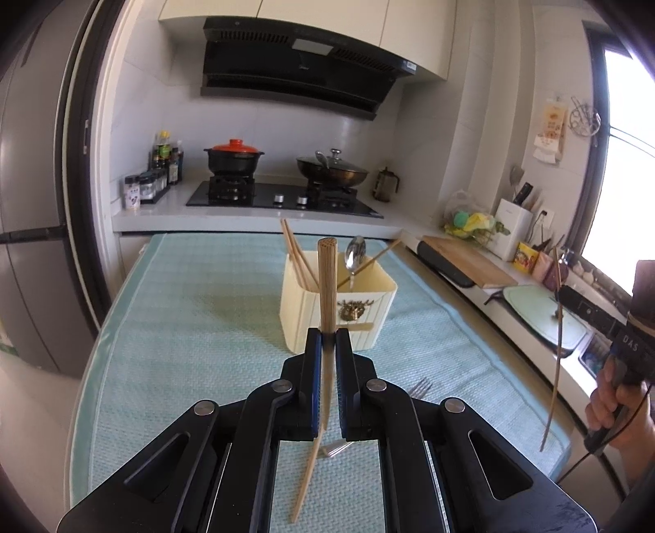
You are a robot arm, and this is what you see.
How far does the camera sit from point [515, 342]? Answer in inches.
Around 18.4 in.

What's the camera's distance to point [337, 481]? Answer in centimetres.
Around 21.5 cm.

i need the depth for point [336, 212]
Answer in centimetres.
Around 91.9 cm.

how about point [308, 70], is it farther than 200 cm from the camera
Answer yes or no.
No.

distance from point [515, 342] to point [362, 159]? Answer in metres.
Around 1.191 m.

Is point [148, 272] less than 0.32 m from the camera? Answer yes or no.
No.

